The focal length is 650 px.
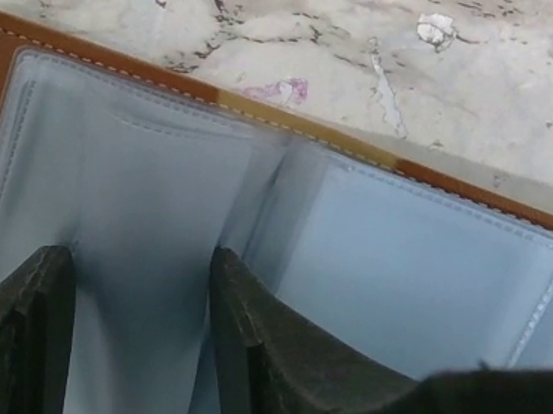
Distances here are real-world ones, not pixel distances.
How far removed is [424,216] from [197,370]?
0.211 ft

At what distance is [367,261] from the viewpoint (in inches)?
5.97

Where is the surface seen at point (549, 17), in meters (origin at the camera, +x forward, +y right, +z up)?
(0.150, 0.058, 0.041)

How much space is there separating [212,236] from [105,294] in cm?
3.0

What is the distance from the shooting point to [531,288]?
159 mm

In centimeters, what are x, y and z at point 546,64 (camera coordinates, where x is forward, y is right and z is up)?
(15.3, 5.8, 3.2)

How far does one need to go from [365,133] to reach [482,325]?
0.052 meters

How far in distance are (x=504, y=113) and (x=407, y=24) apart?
30 millimetres

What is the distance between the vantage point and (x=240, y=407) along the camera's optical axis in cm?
9.5

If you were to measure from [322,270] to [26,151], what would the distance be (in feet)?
0.243

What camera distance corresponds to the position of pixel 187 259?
148mm

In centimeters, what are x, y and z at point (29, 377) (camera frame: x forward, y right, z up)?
(9.7, -3.8, -2.7)

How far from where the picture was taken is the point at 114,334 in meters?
0.153

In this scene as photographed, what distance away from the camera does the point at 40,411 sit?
0.346 ft

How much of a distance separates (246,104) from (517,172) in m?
0.064

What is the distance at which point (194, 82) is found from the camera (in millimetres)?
147

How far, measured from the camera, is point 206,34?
145 millimetres

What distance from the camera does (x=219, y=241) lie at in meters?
0.147
